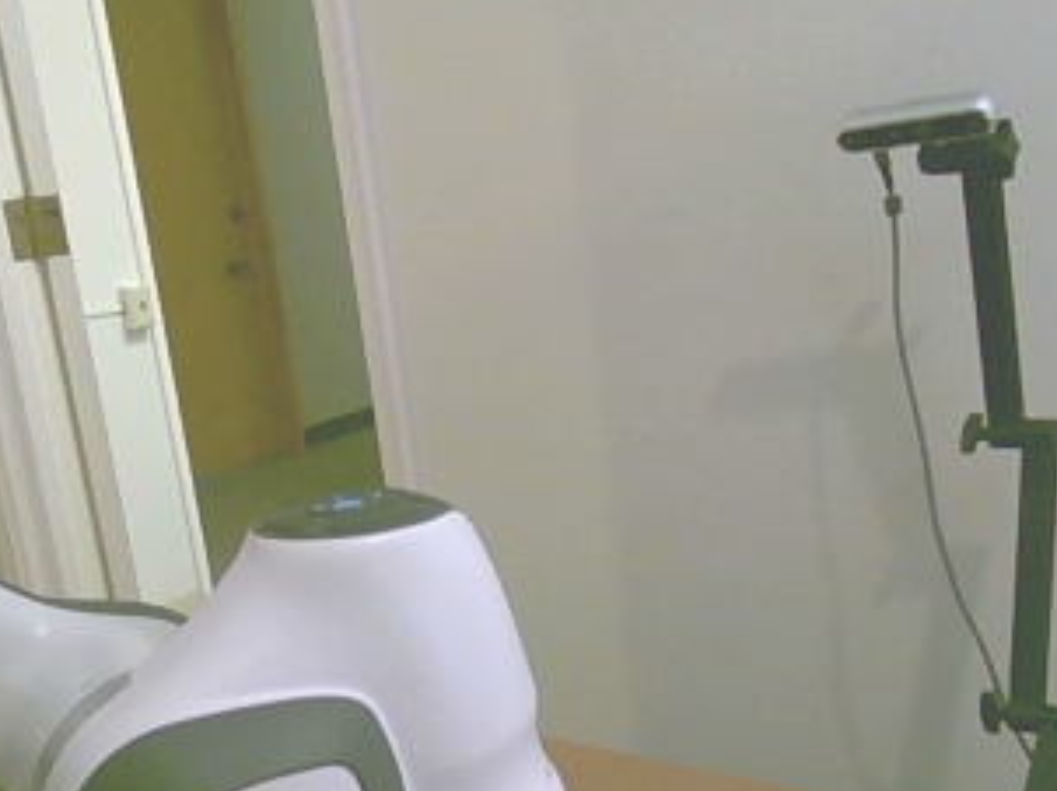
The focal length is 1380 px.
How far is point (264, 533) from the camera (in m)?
0.460
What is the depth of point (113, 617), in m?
0.532
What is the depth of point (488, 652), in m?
0.461
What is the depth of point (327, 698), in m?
0.434
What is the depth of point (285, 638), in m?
0.438
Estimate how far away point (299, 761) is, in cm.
42.0
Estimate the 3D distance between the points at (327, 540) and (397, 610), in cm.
3.2
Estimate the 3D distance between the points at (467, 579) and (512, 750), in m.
0.063
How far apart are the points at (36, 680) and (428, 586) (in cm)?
16.1
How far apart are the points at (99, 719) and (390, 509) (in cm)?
11.5
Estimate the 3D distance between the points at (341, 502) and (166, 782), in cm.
11.8
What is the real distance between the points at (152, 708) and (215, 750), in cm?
2.7
